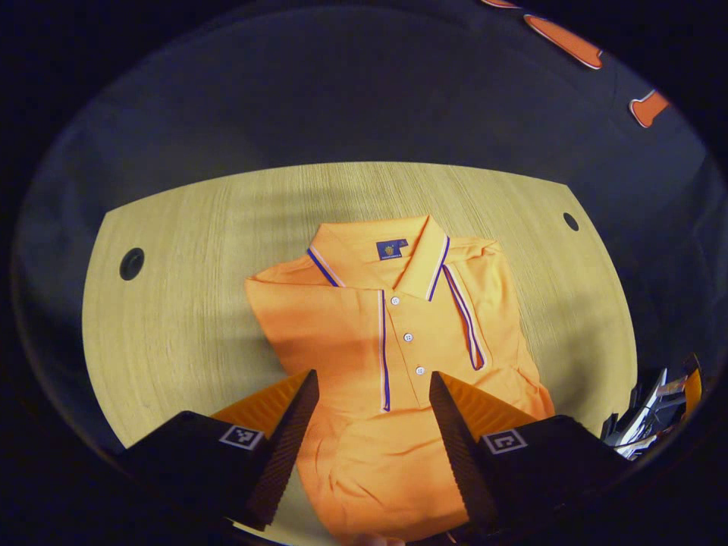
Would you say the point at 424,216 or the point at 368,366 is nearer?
the point at 368,366

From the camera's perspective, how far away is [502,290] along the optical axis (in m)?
0.292

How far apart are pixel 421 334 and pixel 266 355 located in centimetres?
17.5

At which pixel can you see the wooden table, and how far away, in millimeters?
(180, 318), 236 millimeters

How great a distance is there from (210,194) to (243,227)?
0.391ft

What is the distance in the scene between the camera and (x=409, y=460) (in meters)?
0.191

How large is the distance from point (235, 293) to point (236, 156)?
0.245 m

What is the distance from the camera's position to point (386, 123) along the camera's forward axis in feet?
0.986

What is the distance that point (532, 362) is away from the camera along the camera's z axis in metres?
0.246

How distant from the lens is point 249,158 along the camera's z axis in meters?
0.318

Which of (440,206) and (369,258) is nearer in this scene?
(369,258)

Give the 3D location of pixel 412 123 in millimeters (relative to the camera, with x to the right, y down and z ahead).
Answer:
(71, -262, 304)

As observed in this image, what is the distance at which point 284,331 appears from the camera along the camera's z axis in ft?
0.800

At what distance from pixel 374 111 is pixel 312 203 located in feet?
0.592

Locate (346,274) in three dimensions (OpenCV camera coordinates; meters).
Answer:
(-0.020, 0.002, 0.278)

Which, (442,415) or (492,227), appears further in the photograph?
(492,227)

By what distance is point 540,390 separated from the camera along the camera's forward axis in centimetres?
23.0

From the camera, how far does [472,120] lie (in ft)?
0.961
